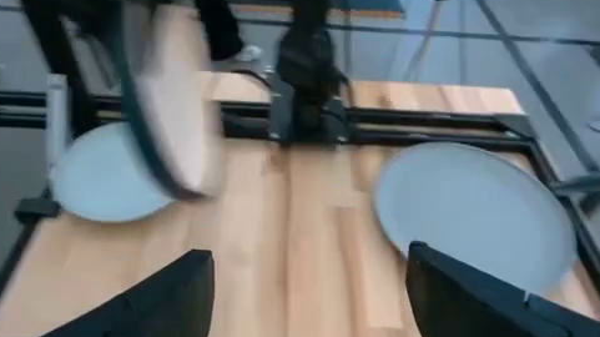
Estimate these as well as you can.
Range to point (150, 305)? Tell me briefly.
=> From where the picture was taken, point (150, 305) is about 67 millimetres away.
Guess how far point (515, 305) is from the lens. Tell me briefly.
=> Point (515, 305) sits 72 millimetres from the camera.
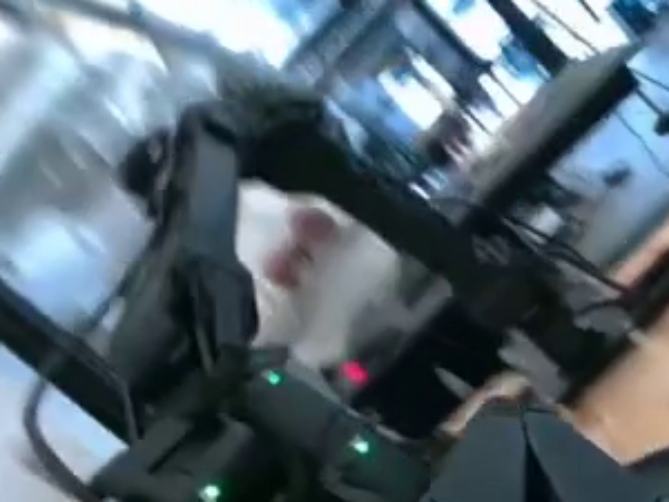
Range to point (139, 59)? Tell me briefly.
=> From where the picture was taken, point (139, 59) is about 3863 millimetres away.
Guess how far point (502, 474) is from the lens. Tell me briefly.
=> Point (502, 474) sits 77 millimetres from the camera.
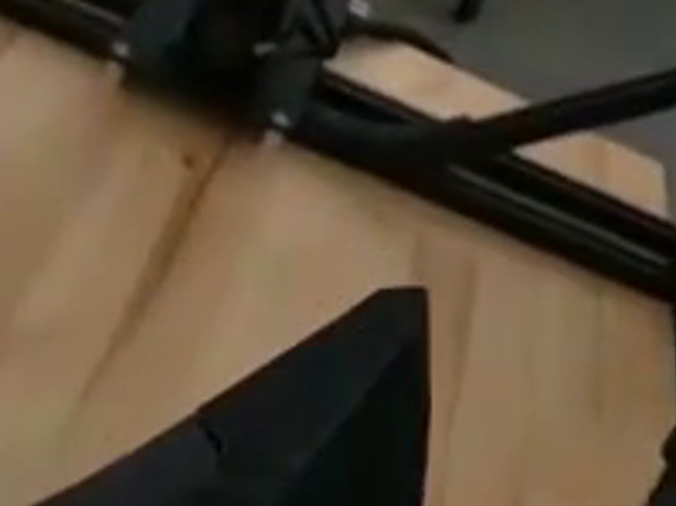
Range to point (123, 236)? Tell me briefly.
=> From where the picture was taken, point (123, 236) is about 651 millimetres away.
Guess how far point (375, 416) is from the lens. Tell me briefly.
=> Point (375, 416) sits 85 millimetres from the camera.
